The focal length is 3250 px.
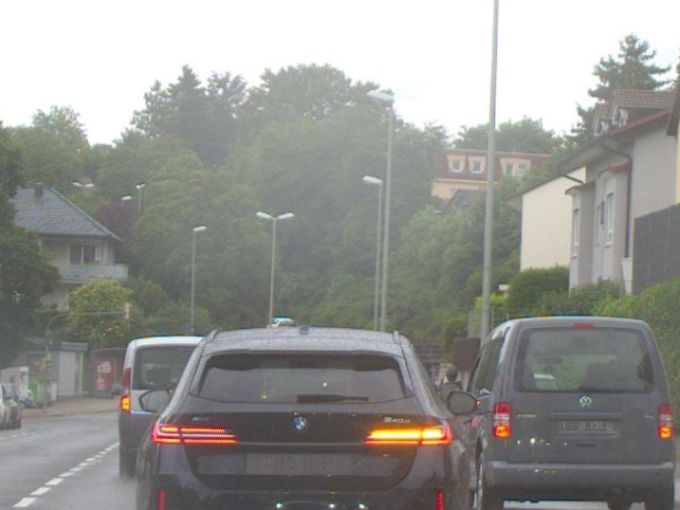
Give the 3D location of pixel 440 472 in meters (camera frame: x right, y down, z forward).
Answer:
(0.53, 1.14, 17.17)

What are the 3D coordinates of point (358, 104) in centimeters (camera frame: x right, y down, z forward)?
(9, -79, 1720)

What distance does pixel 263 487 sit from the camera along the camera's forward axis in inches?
676

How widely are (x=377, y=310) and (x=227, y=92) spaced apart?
4.60ft

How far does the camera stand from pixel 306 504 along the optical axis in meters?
16.8

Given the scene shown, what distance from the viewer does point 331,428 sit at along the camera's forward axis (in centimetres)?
1713

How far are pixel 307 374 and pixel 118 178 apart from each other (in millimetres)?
1453

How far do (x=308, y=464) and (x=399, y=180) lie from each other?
158 centimetres

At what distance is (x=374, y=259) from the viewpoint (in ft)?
56.4

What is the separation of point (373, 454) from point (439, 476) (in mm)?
370

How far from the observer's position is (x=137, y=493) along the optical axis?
56.2 feet

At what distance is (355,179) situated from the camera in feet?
56.1

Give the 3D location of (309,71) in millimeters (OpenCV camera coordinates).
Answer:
(-160, -961, 17170)

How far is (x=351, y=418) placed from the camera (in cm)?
1718

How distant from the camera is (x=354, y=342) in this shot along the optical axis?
56.7 feet

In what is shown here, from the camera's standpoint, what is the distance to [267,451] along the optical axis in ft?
56.1
